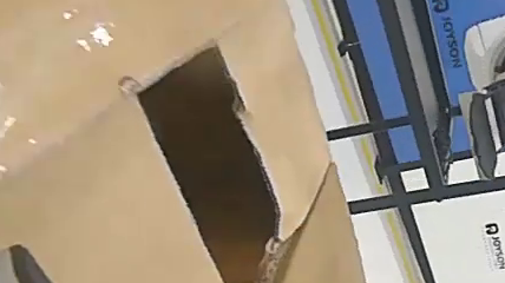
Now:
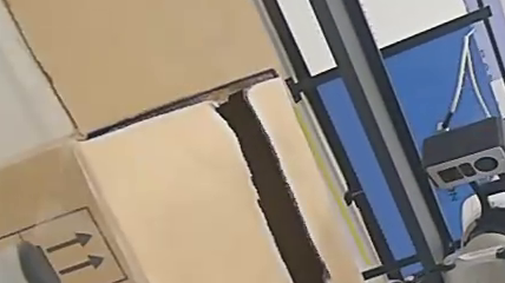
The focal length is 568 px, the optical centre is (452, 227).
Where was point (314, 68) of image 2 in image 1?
out of view
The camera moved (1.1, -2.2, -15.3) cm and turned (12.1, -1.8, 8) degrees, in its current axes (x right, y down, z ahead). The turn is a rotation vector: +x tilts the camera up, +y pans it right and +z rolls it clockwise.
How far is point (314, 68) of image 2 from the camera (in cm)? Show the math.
In image 1: out of view, so can't triangulate
Depth: about 312.7 cm
